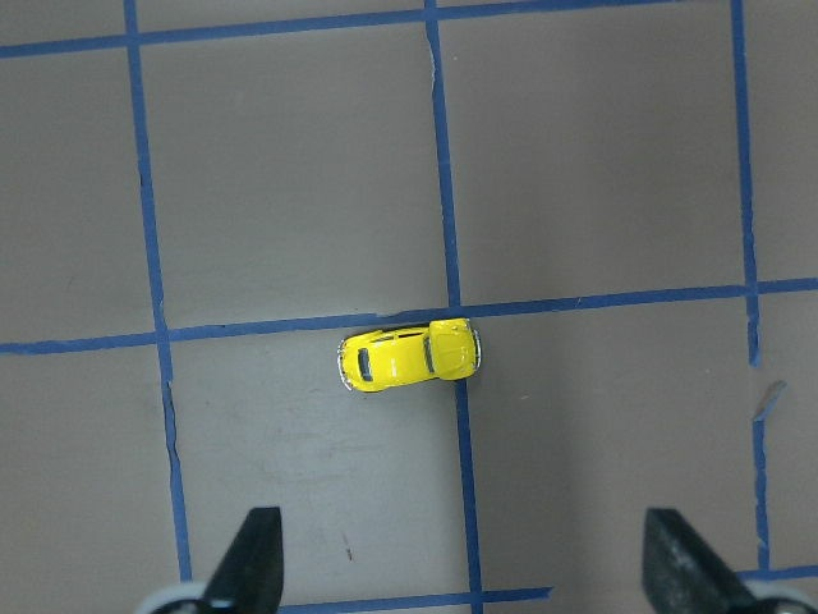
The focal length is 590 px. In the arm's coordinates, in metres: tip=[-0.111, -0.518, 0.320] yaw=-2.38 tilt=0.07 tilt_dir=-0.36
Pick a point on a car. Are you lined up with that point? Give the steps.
Car: pixel (409, 356)
Spot straight below the gripper: (440, 366)
Gap right in the image ≈ -0.024 m
Gap up in the image ≈ 0.009 m
Image right, in the arm's axes = (cos(yaw), sin(yaw)) = (cos(-2.38), sin(-2.38)) = (-0.724, -0.690)
Image up, in the arm's axes = (-sin(yaw), cos(yaw)) = (0.690, -0.724)
Move = gap right × image right + gap up × image up = -0.024 × (-0.724, -0.690) + 0.009 × (0.690, -0.724) = (0.024, 0.010) m
Goal = tip + move = (-0.111, -0.518) + (0.024, 0.010) = (-0.087, -0.508) m
Distance to move = √(0.024² + 0.010²) = 0.026 m
Lined up (within 0.02 m)? 0.026 ≥ 0.02, so no
